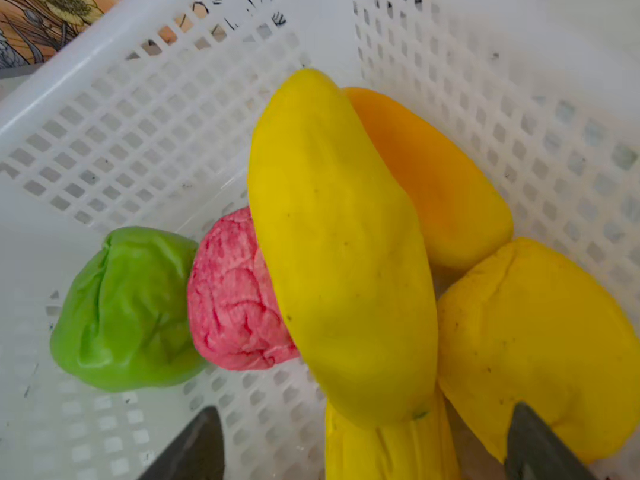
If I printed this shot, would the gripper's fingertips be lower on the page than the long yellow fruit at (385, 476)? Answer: No.
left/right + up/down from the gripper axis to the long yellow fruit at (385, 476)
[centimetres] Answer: 0.8 cm right, 5.2 cm down.
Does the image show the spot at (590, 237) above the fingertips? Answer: Yes.
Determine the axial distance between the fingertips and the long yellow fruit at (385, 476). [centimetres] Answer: Approx. 2.0 cm.
